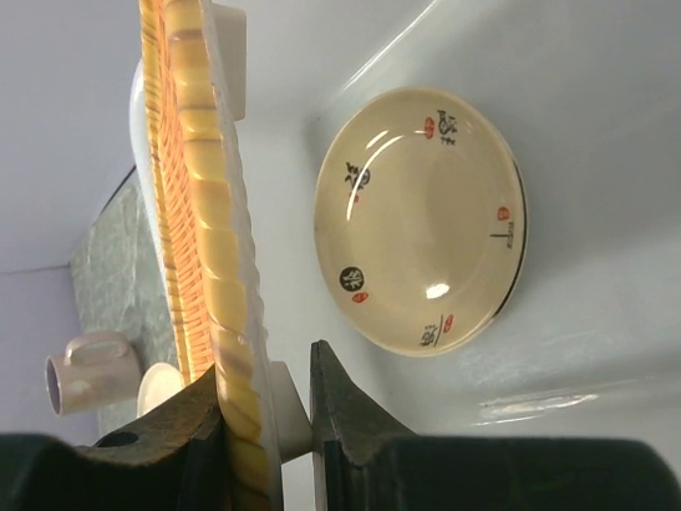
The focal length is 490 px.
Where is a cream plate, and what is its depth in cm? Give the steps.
Position in the image: (421, 223)
Edge pixels: (420, 89), (420, 357)
Apparent span = 357 - 89 = 268 px
Real span: about 15.0 cm
Distance = focal length * real span / apparent span = 490 * 15.0 / 268 = 27.4 cm
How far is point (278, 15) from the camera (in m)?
0.272
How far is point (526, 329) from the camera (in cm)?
25.8
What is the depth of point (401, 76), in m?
0.302
